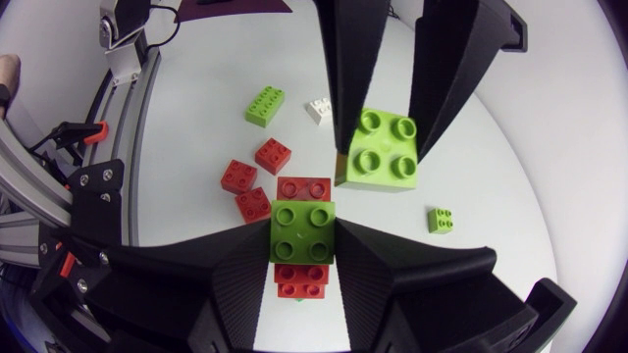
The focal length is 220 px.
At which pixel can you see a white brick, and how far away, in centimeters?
(319,110), 31.0 centimeters

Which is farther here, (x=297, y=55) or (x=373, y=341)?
(x=297, y=55)

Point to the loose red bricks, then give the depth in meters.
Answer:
[253, 205], 0.221 meters

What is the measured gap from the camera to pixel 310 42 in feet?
1.499

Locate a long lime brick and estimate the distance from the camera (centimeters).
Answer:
(266, 105), 29.2 centimeters

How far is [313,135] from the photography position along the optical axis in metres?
0.309

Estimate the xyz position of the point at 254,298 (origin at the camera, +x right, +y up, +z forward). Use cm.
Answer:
(-2.0, -5.2, 7.4)

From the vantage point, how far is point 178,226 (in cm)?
20.8

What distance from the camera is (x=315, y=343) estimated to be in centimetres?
17.3

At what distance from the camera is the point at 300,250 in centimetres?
10.5

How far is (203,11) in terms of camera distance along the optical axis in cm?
49.1

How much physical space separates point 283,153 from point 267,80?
0.165 m

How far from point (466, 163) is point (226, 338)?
0.463 meters

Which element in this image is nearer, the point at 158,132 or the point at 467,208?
the point at 158,132

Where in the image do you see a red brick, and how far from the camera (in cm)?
[305, 186], 12.8 cm

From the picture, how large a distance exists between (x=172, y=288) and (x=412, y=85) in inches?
4.72

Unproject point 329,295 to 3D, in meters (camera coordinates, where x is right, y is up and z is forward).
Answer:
(0.024, -0.136, 0.203)

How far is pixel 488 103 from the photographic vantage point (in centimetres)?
53.1

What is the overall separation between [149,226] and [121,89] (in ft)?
0.709

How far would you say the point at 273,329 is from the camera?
0.175 m

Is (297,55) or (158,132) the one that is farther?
(297,55)
